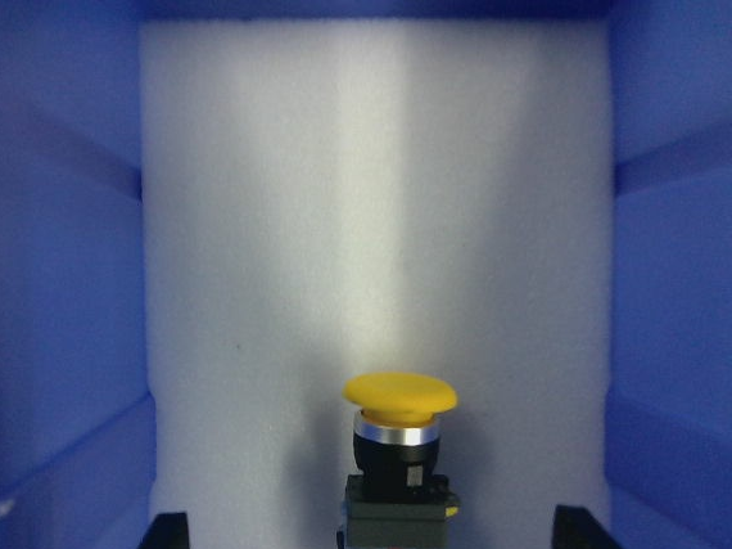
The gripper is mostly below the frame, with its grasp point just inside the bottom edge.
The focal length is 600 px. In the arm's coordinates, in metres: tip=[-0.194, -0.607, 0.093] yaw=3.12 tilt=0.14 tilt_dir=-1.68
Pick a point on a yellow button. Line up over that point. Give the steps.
Yellow button: pixel (396, 399)
Going straight down, the gripper lands at: (357, 483)
Error right in the image ≈ 0.013 m
Error up in the image ≈ 0.027 m
Image right, in the arm's axes = (cos(yaw), sin(yaw)) = (cos(3.12), sin(3.12)) = (-1.000, 0.022)
Image up, in the arm's axes = (-sin(yaw), cos(yaw)) = (-0.022, -1.000)
Move = error right × image right + error up × image up = 0.013 × (-1.000, 0.022) + 0.027 × (-0.022, -1.000) = (-0.014, -0.027) m
New position = tip + move = (-0.194, -0.607) + (-0.014, -0.027) = (-0.208, -0.634) m
Length of the move = √((-0.014)² + (-0.027)²) = 0.030 m
Lined up before moving (within 0.02 m)? 0.030 ≥ 0.02, so no
